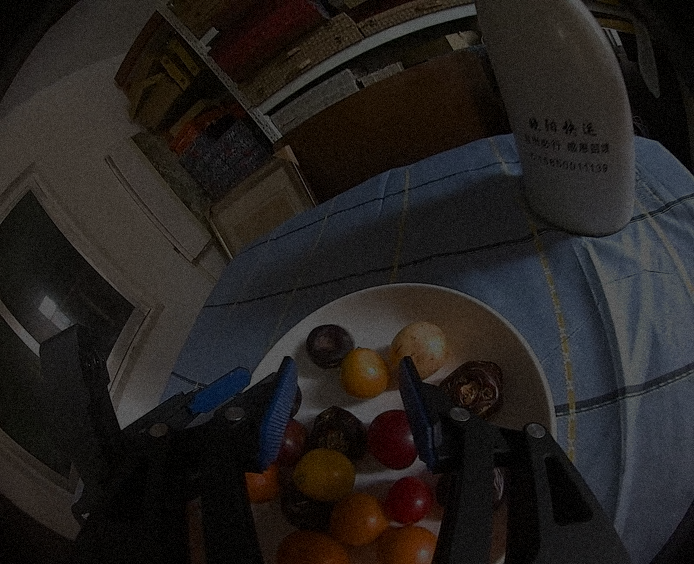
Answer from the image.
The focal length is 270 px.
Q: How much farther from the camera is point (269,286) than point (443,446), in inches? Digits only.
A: 14
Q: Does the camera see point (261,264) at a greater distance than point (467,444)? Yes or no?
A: yes
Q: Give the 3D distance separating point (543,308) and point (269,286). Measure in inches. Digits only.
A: 15
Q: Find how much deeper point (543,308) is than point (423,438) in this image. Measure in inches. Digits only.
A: 4
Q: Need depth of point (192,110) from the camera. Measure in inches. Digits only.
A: 39
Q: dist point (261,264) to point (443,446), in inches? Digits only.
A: 19
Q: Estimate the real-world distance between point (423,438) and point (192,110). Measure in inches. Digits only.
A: 64
